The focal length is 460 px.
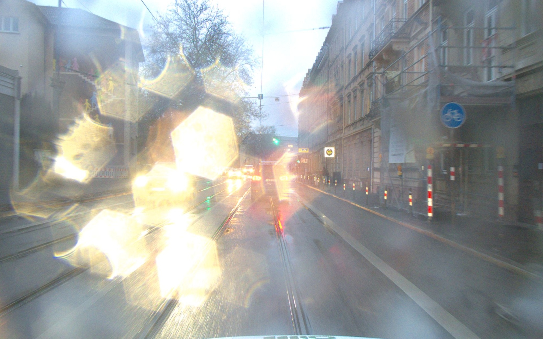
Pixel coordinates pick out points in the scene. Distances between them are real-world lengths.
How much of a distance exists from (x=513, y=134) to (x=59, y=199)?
17382 mm

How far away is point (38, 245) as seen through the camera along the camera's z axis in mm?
8655

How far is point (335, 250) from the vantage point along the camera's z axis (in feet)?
27.7

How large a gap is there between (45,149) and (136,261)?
83.3ft

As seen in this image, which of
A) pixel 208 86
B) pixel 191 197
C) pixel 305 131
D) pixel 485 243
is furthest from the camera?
pixel 305 131

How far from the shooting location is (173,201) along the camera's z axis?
63.3 feet

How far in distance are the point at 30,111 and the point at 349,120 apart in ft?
78.8

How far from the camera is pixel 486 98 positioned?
12.5 m

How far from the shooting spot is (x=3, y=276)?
6.02 m

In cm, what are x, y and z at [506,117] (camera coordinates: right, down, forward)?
(665, -135, 1317)

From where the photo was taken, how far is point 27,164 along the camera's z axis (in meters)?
25.7

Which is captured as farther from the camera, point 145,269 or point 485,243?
point 485,243

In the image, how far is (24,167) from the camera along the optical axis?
84.1 feet

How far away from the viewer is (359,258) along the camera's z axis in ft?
25.7

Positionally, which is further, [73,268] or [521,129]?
[521,129]

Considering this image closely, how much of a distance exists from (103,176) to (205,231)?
34032 millimetres

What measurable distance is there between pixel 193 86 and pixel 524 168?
31958mm

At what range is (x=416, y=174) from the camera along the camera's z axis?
43.7 ft

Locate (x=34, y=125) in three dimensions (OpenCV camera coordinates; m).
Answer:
(-15.16, -2.47, 28.66)

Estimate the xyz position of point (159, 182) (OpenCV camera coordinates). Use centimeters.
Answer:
(-491, 65, 1931)

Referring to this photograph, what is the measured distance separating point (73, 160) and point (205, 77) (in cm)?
1363

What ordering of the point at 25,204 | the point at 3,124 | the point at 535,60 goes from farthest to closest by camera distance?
1. the point at 3,124
2. the point at 25,204
3. the point at 535,60

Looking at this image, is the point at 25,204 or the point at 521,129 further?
the point at 25,204
